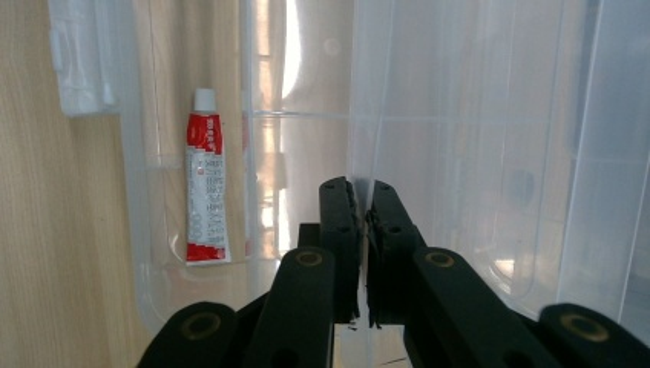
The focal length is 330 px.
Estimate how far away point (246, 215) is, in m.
0.276
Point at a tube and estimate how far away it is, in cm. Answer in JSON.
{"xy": [206, 197], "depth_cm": 24.9}
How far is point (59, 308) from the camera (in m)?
0.237
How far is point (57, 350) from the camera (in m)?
0.240
